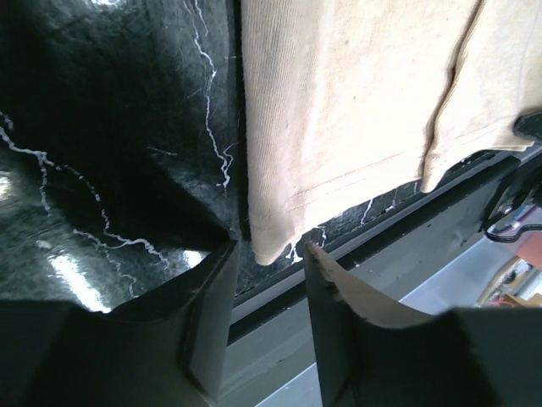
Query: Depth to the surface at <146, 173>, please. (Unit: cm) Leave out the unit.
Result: 11
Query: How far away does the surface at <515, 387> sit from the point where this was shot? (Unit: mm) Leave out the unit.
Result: 29
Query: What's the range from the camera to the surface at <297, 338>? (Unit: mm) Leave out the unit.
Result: 256
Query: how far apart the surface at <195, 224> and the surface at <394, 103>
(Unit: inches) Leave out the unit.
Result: 4
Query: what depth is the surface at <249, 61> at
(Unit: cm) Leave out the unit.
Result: 10
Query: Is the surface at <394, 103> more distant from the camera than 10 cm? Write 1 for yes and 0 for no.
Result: 1
